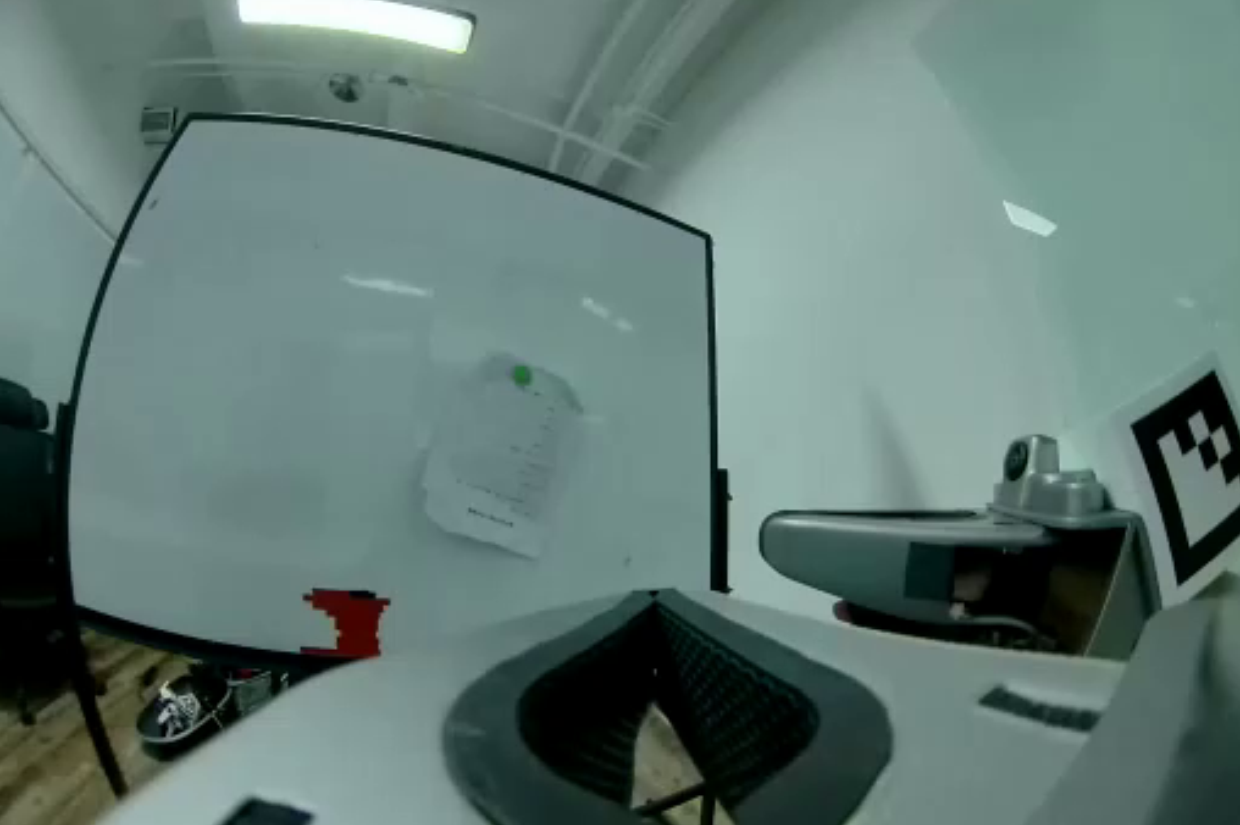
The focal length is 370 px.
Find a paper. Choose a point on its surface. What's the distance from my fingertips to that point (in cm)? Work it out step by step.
Where the fingertips would meet: at (668, 580), depth ≈ 11.0 cm
Paper: at (504, 447), depth ≈ 56.8 cm
Ahead = object depth - fingertip depth = 56.8 - 11.0 = 45.8 cm
Right of the fingertips ≈ -23.1 cm
Down from the fingertips ≈ 0.6 cm
Distance = √(ahead² + right² + down²) = √(45.8² + (-23.1)² + 0.6²) = 51.3 cm
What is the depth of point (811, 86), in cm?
110.7
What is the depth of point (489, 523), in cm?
53.8
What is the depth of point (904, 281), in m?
0.840
